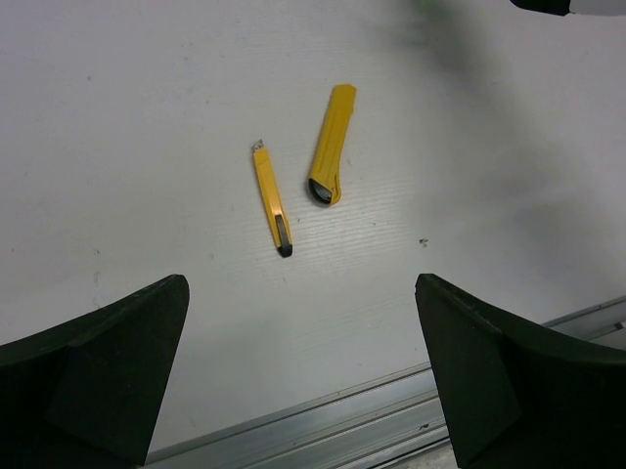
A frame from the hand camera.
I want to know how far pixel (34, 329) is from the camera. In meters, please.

0.292

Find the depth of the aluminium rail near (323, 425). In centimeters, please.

33.7

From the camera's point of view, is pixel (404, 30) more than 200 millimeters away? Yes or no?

yes

